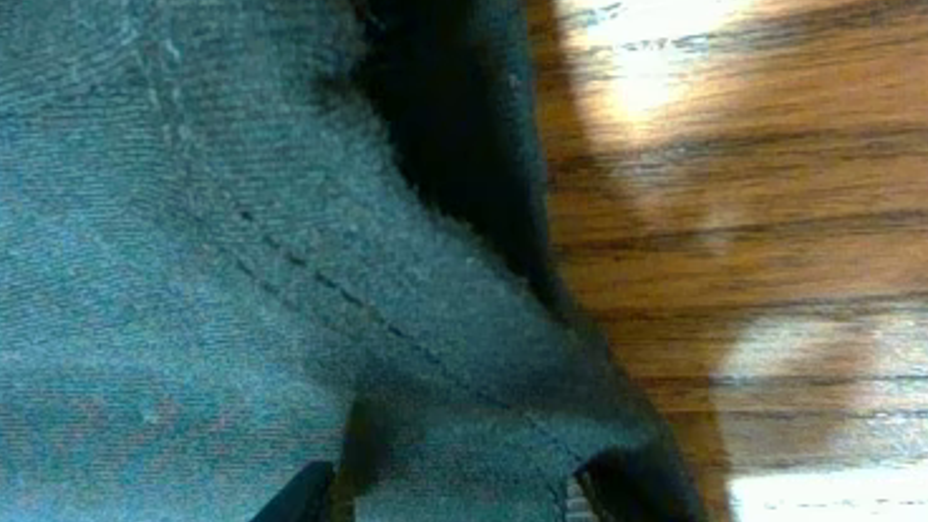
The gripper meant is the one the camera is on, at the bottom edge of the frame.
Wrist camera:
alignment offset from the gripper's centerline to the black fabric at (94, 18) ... Left: 3.5 cm, up: 5.5 cm
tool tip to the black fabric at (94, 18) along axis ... 0.6 cm
